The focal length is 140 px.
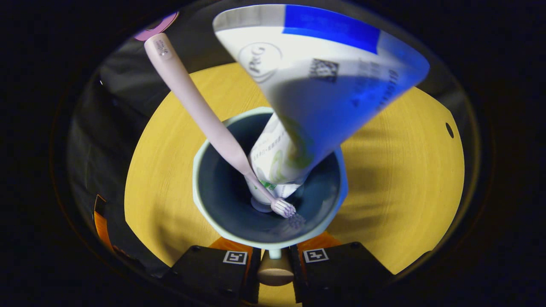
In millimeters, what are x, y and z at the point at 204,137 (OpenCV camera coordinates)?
(-118, -38, 211)

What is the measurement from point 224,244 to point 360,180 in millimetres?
161

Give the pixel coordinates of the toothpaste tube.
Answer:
(315, 85)

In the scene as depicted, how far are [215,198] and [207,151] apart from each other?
33 mm

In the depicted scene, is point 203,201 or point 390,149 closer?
point 203,201

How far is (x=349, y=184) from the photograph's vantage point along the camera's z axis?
14.3 centimetres

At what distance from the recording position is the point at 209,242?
0.153 metres

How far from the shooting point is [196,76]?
32.8 cm

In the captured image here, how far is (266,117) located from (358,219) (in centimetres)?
16.1

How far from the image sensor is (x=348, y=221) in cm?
12.8

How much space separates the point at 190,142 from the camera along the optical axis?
217 mm

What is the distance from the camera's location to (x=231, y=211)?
0.081 m

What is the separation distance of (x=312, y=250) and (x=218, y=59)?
0.554m

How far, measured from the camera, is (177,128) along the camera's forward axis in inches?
9.64

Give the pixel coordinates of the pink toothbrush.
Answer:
(200, 111)

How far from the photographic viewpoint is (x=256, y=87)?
23.3cm

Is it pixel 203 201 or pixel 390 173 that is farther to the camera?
pixel 390 173

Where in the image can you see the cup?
(242, 219)

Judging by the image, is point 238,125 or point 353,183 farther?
point 353,183

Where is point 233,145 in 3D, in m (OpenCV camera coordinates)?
(-0.021, -0.007, 0.068)
